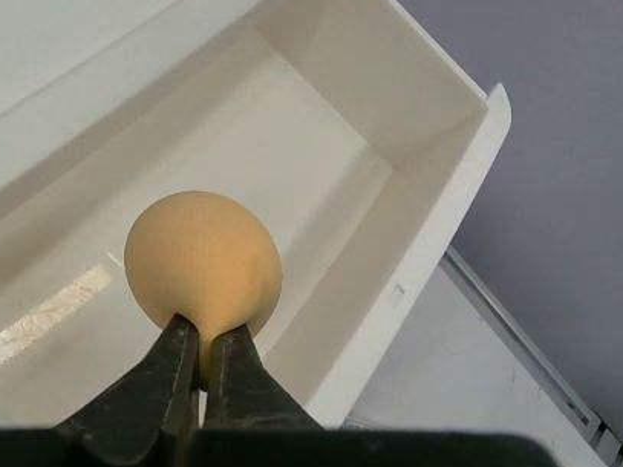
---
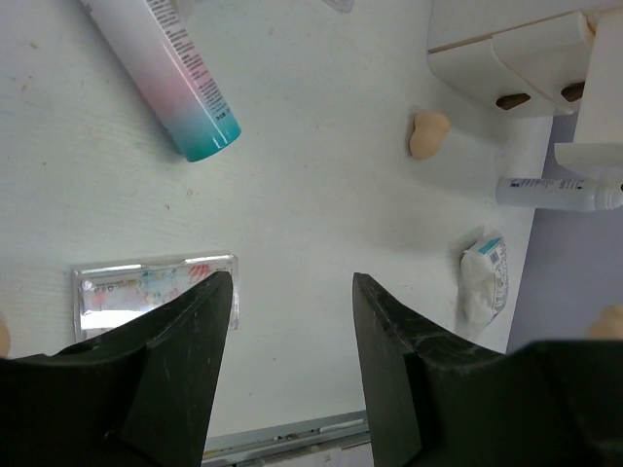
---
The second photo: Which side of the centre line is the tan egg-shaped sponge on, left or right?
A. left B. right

B

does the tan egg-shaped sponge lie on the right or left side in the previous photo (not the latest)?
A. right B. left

B

